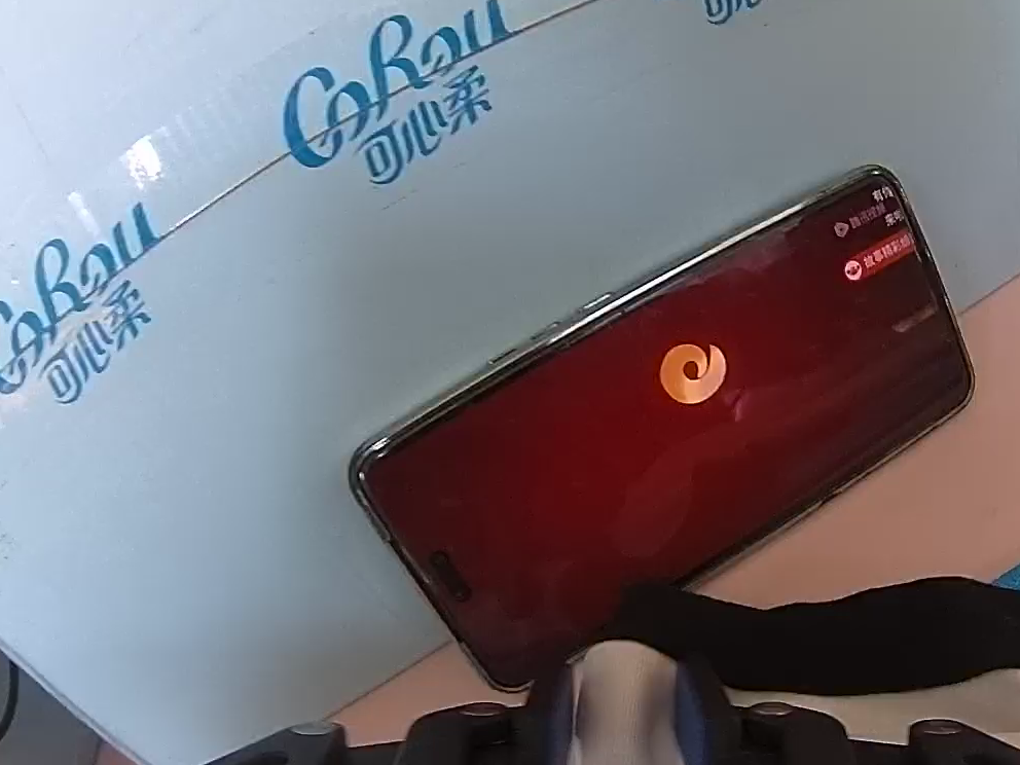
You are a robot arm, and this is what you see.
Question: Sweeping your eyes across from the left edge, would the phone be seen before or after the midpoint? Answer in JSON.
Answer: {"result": "after"}

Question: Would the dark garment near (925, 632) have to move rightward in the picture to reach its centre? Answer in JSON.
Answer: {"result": "no"}

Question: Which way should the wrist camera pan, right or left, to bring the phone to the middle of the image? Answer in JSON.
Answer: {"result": "right"}

